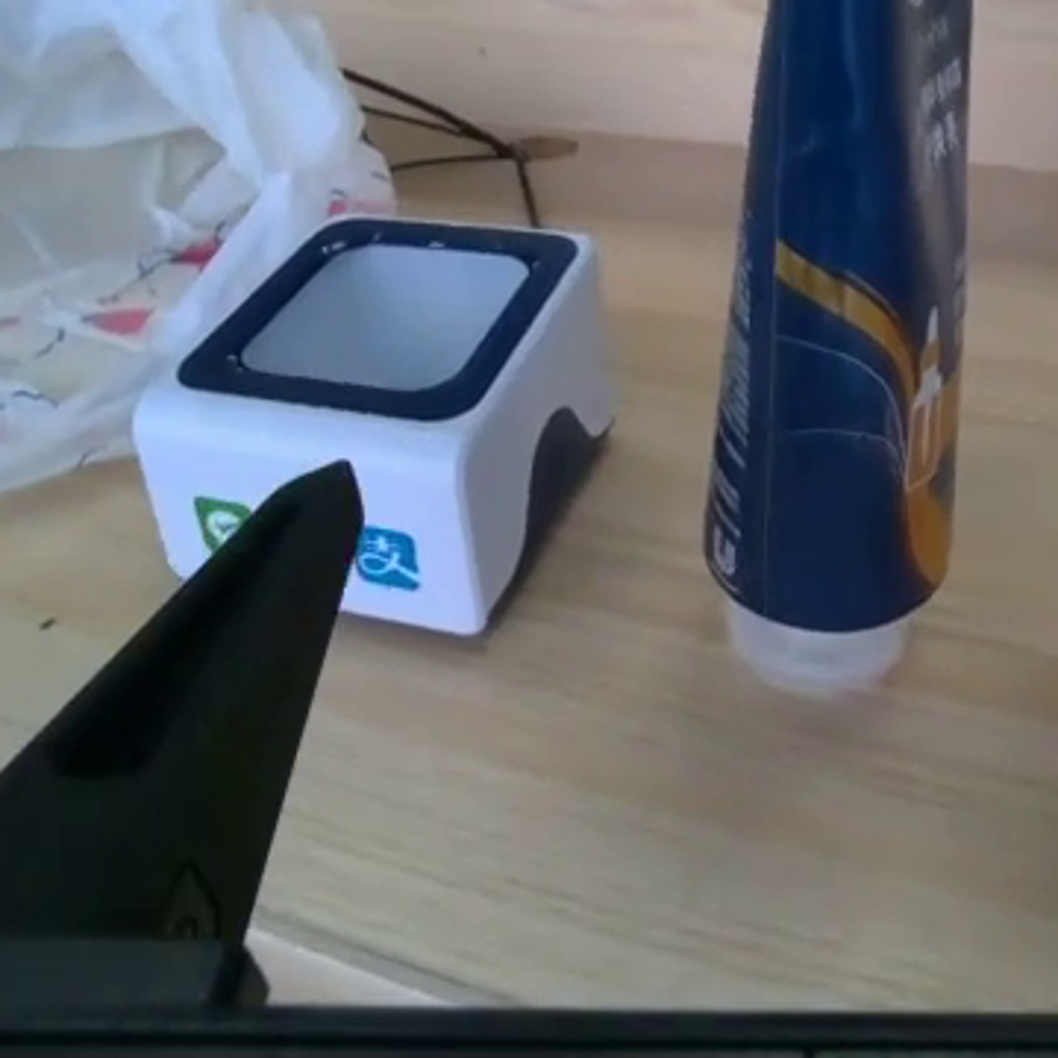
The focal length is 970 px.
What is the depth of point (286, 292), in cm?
27.7
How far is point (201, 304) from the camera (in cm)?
35.5
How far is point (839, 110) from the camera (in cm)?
14.2
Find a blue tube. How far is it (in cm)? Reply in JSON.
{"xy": [850, 324], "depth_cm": 16.2}
